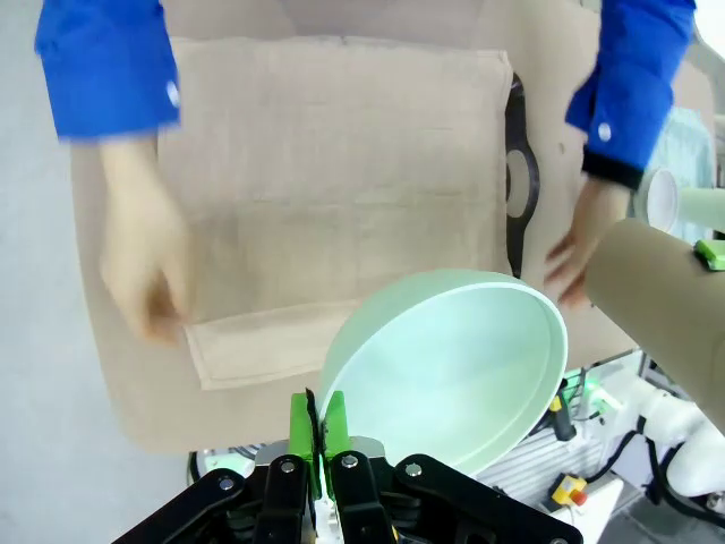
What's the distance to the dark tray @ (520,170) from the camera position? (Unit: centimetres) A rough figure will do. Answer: around 49cm
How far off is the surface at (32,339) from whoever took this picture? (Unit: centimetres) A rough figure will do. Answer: around 112cm
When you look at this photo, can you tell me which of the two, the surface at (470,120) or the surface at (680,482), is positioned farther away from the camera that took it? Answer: the surface at (680,482)
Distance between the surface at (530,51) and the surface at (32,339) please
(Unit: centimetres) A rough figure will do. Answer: around 160cm
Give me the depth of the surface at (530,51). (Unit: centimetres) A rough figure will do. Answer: around 46cm
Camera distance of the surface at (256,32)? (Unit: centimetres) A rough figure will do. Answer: around 36cm
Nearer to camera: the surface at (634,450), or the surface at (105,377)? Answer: the surface at (105,377)
